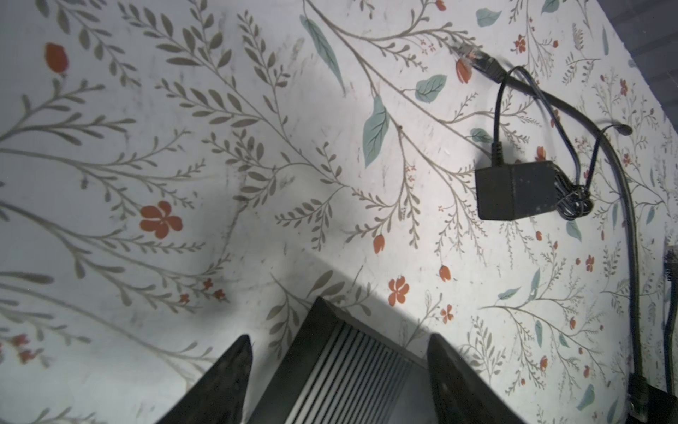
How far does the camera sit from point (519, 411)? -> approximately 19.5 centimeters
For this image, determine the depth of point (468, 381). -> approximately 6.9 centimeters
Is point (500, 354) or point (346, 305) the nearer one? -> point (346, 305)
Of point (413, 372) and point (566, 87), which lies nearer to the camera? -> point (413, 372)
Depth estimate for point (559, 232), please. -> approximately 21.9 centimeters
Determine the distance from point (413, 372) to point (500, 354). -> approximately 11.5 centimeters
